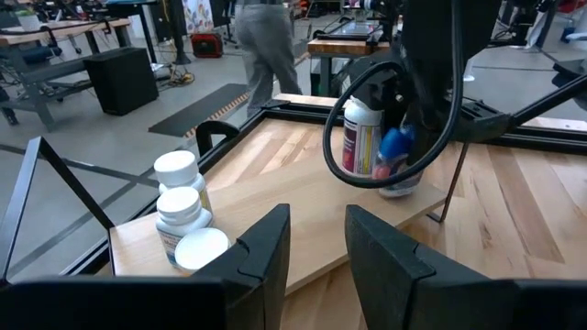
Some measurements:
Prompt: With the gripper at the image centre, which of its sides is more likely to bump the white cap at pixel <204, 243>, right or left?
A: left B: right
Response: A

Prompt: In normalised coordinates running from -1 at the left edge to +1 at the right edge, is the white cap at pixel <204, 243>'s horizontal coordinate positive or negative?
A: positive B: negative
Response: B

